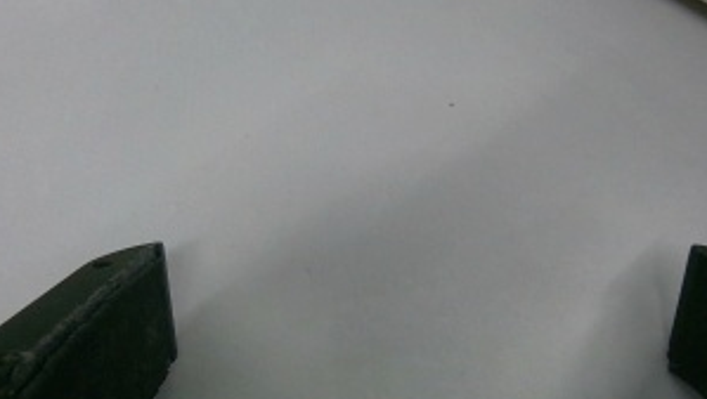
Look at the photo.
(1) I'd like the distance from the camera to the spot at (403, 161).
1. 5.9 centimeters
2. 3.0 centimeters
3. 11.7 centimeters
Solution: 3
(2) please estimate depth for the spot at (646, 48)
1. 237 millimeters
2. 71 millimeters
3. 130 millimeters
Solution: 3
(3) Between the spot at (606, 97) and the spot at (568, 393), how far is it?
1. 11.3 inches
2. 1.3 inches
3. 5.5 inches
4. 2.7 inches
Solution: 4
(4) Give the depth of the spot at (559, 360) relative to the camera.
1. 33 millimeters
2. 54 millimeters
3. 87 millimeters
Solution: 3
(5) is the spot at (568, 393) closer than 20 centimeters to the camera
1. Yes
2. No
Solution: 1
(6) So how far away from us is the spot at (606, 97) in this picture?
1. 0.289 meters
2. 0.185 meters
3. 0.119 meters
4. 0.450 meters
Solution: 3
